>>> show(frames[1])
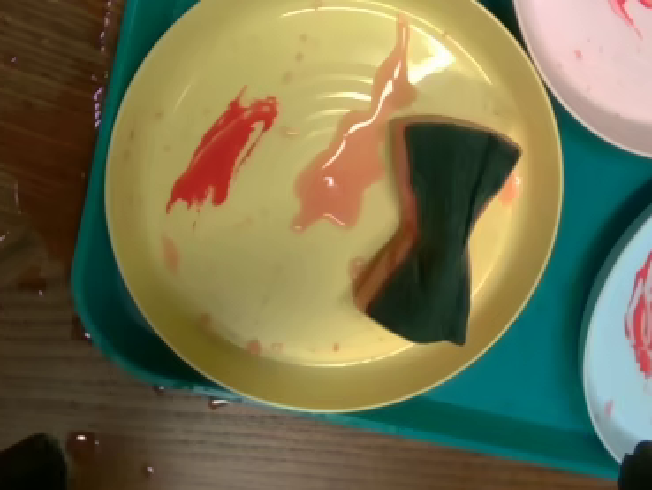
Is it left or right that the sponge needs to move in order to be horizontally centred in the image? Left.
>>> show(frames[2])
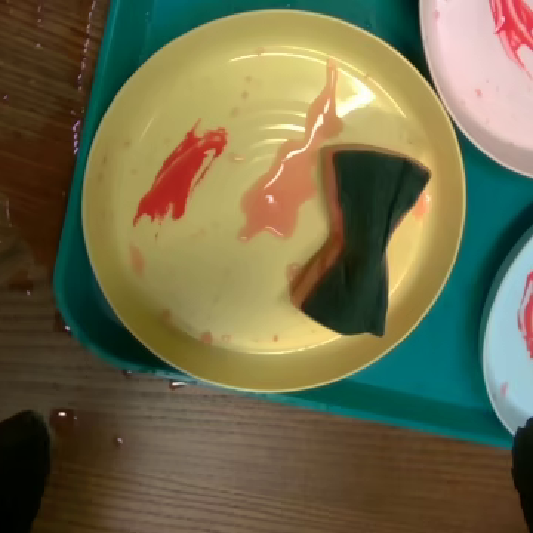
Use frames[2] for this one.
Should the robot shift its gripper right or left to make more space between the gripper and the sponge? Left.
